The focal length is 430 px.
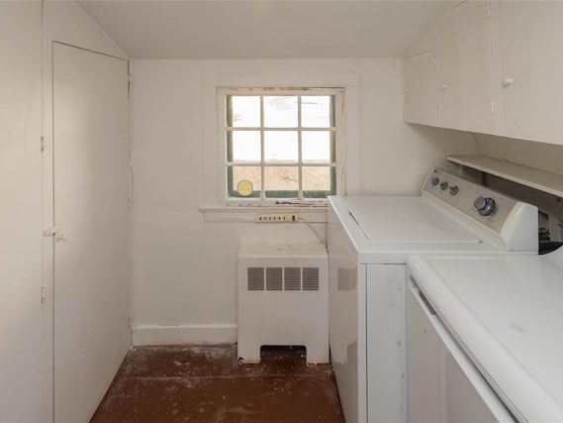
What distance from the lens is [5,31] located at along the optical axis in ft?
4.51

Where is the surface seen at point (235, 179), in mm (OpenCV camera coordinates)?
(-300, -208, 2839)

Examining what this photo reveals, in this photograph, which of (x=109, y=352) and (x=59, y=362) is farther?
(x=109, y=352)

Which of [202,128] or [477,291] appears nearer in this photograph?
[477,291]

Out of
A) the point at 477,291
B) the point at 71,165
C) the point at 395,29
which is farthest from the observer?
the point at 395,29

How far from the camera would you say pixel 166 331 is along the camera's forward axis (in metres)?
2.79

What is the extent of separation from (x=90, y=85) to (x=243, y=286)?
133cm

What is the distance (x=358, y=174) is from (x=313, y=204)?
1.12 feet

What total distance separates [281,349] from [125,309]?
100cm

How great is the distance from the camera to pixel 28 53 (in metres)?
1.52

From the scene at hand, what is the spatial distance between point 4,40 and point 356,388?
1.69 meters

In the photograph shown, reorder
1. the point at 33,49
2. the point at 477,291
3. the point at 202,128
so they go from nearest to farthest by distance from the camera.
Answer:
the point at 477,291 < the point at 33,49 < the point at 202,128

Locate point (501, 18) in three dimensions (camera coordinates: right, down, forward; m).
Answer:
(0.72, -0.64, 1.43)

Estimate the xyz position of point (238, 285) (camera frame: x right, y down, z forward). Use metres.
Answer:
(-0.25, 0.43, 2.52)

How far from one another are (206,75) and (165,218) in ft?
3.05

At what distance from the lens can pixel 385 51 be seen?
2538 mm

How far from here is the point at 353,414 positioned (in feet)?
5.54

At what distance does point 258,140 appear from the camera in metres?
2.82

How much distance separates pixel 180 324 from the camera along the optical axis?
9.22 ft

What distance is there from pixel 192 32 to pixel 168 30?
0.12 meters

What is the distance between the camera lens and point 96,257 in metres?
2.17

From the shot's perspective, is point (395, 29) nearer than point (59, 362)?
No

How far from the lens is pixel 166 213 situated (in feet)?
9.04
